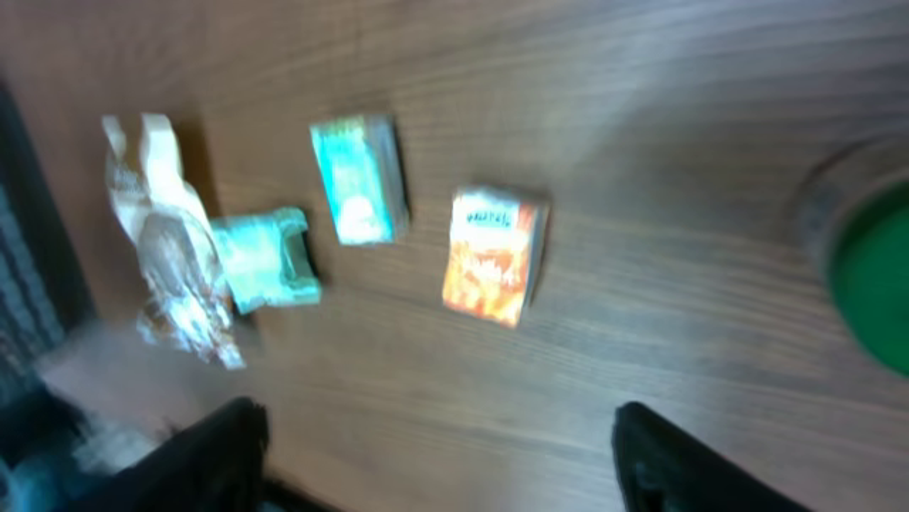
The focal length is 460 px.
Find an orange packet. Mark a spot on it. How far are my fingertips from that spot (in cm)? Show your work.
Where the fingertips would meet: pixel (449, 423), depth ≈ 9.5 cm
Orange packet: pixel (497, 218), depth ≈ 25.5 cm
Forward = object depth - fingertip depth = 25.5 - 9.5 = 16.0 cm
Right of the fingertips ≈ 2.6 cm
Down from the fingertips ≈ -5.5 cm
Distance = √(forward² + right² + down²) = √(16.0² + 2.6² + (-5.5)²) = 17.1 cm
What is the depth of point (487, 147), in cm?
27.1
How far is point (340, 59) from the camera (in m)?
0.297
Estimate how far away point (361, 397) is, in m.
0.414
